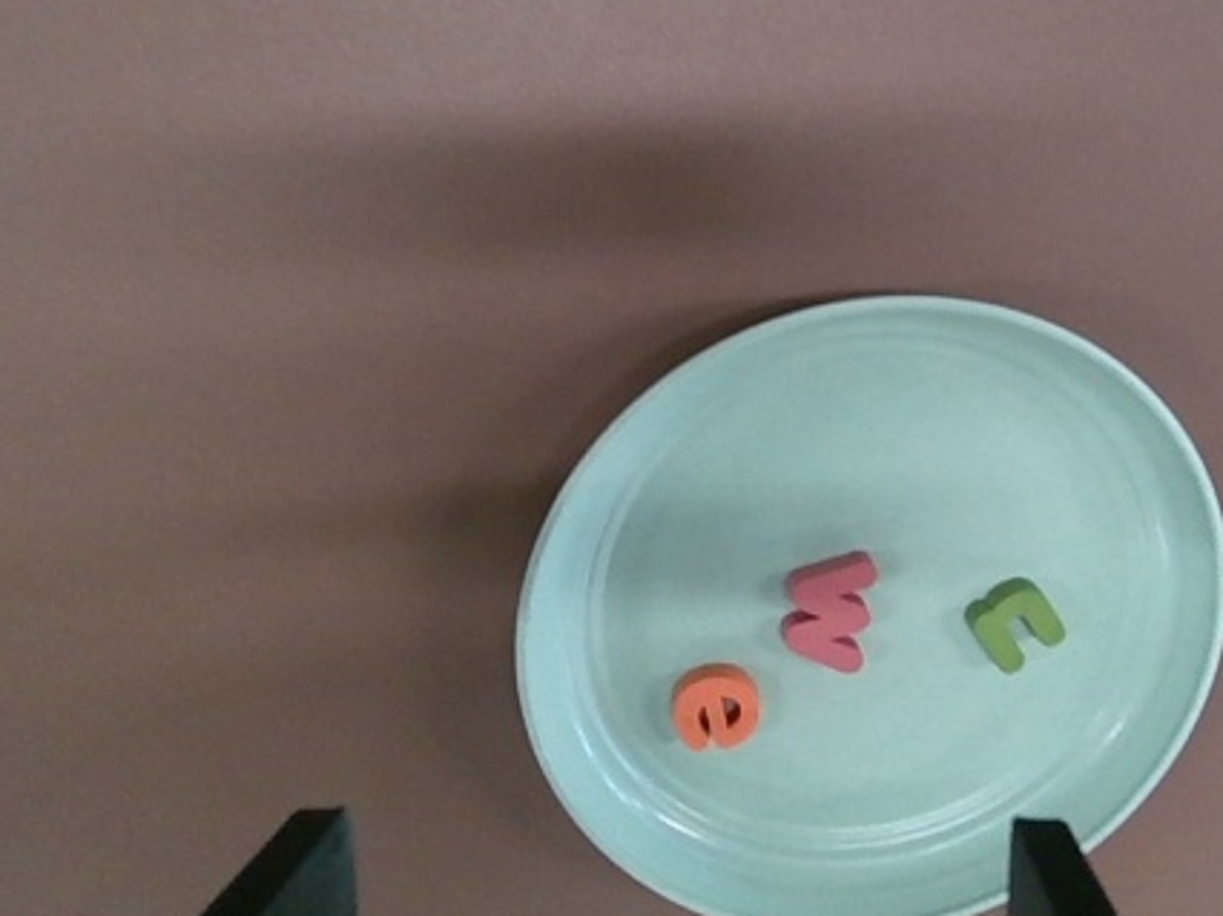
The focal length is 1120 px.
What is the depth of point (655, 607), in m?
0.316
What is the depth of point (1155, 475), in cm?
30.8
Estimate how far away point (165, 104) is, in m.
0.266
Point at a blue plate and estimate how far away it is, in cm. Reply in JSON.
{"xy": [966, 443], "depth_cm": 31.1}
